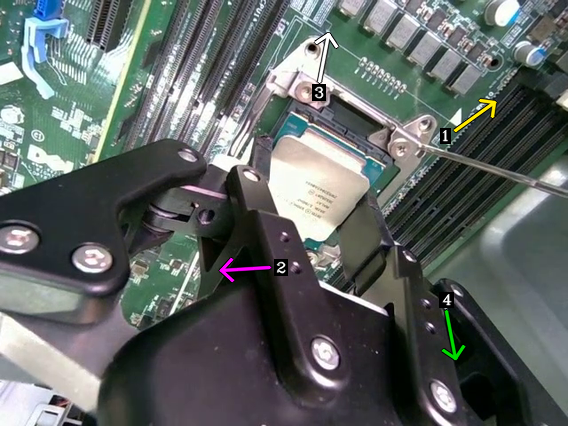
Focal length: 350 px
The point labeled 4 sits 10.3cm from the camera.
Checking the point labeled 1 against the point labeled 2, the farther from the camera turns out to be the point labeled 1.
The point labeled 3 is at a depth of 12.6cm.
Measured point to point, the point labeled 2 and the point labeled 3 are 9.2cm apart.
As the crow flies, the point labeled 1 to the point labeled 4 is 10.1cm.
